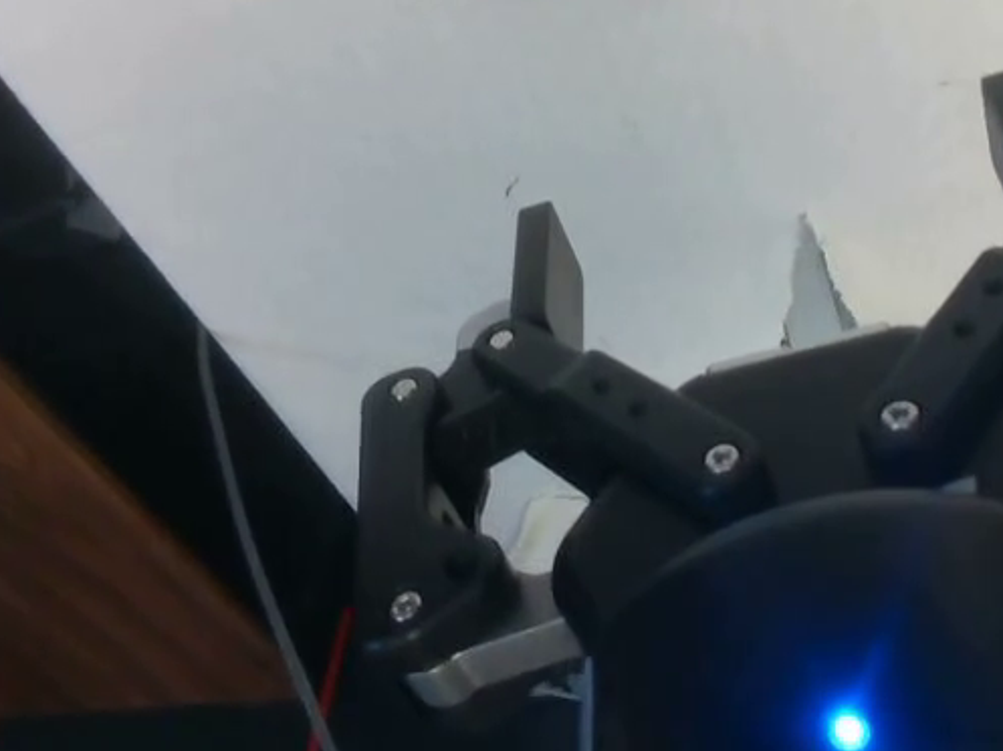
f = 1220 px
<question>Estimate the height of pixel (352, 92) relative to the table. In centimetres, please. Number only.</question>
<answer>0.0</answer>
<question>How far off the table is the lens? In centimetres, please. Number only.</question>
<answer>49.5</answer>
